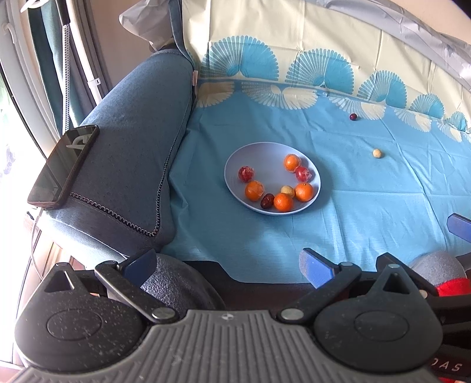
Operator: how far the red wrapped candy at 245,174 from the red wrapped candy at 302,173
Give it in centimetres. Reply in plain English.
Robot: It's about 11.8 centimetres.
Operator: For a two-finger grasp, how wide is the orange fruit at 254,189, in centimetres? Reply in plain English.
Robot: It's about 3.8 centimetres across.
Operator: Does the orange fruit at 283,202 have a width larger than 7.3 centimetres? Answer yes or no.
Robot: no
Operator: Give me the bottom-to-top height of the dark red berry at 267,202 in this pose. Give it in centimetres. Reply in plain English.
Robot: It's 2.1 centimetres tall.
